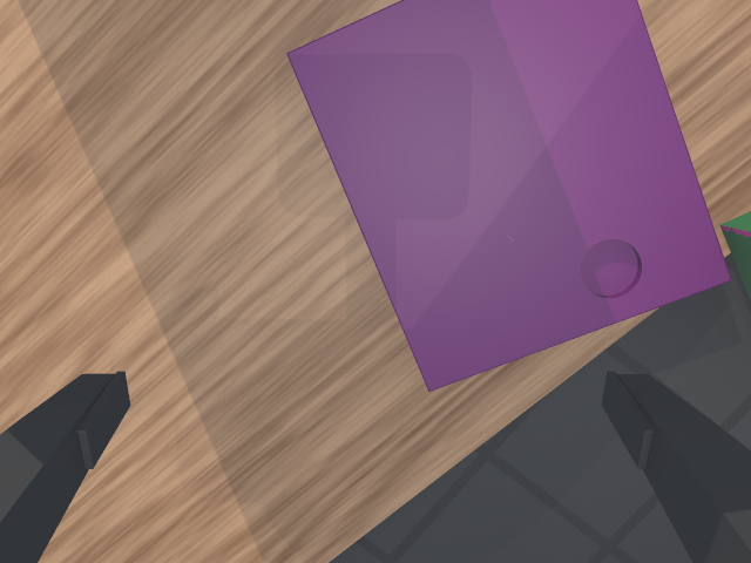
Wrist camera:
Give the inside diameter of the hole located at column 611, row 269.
18 mm
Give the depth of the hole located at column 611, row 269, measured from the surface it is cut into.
4 mm
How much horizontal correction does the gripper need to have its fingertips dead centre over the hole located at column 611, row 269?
68 mm
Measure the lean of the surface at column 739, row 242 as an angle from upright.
0°
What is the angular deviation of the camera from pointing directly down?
12°
